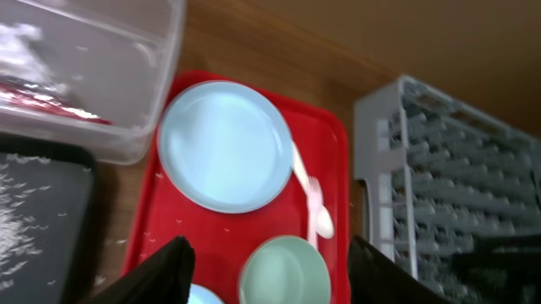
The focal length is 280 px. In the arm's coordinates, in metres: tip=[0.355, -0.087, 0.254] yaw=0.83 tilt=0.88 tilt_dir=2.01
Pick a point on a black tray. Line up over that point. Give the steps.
Black tray: at (47, 181)
Going straight down, the gripper lands at: (176, 247)
Error right in the picture: about -0.139 m
Error up in the picture: about 0.066 m
Picture right, in the arm's axes = (cos(yaw), sin(yaw)) = (cos(0.83), sin(0.83)) = (0.675, 0.738)
Picture up, in the arm's axes = (-sin(yaw), cos(yaw)) = (-0.738, 0.675)
Move = error right * picture right + error up * picture up = -0.139 * (0.675, 0.738) + 0.066 * (-0.738, 0.675) = (-0.143, -0.058) m
Goal = tip + move = (0.355, -0.087) + (-0.143, -0.058) = (0.212, -0.145) m
Length of the move = sqrt((-0.143)^2 + (-0.058)^2) = 0.154 m
Lined up before the move (within 0.02 m)? 0.154 >= 0.02, so no
